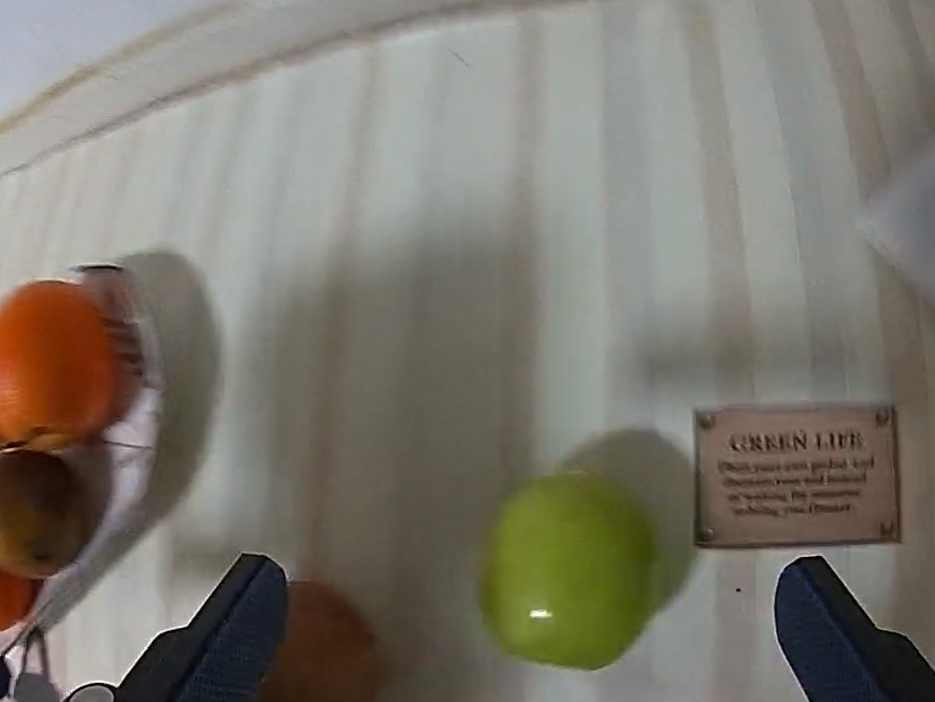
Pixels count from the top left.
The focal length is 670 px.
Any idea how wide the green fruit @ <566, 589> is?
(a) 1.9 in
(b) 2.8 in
(a) 1.9 in
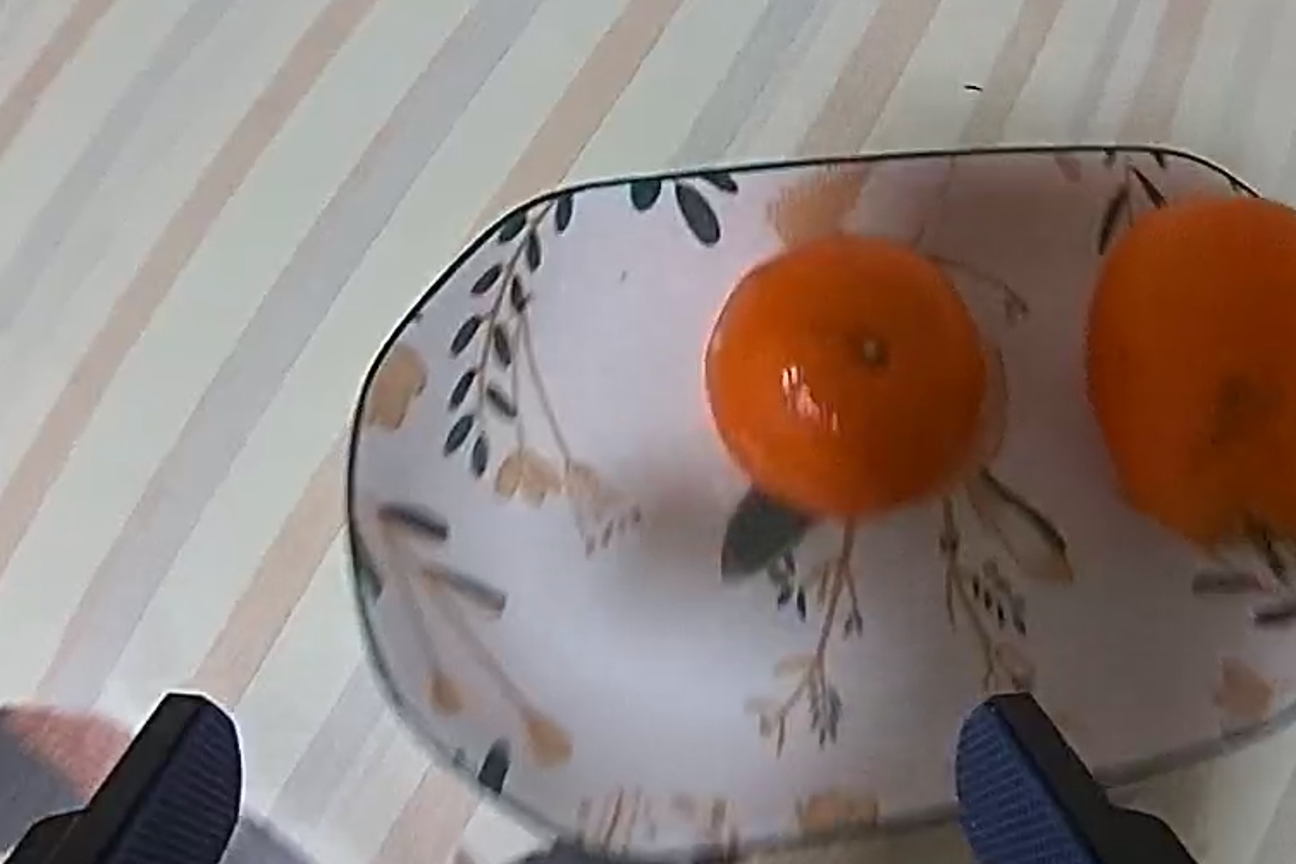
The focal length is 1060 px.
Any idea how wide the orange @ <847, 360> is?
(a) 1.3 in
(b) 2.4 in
(b) 2.4 in
